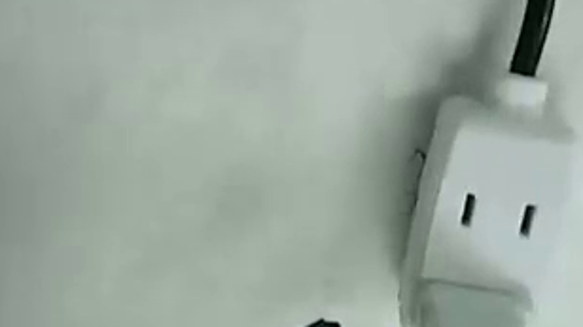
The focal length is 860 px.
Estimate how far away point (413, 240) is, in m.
0.186
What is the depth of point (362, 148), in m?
0.190
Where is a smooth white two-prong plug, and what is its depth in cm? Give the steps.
Position in the image: (500, 155)
Edge pixels: (408, 252), (540, 284)
Size in the image = sqrt((540 - 408)^2 + (284 - 252)^2) = 136 px
True size: about 2.9 cm
Depth = focal length * true size / size in the image = 860 * 2.9 / 136 = 18.3 cm
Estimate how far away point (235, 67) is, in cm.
18.3
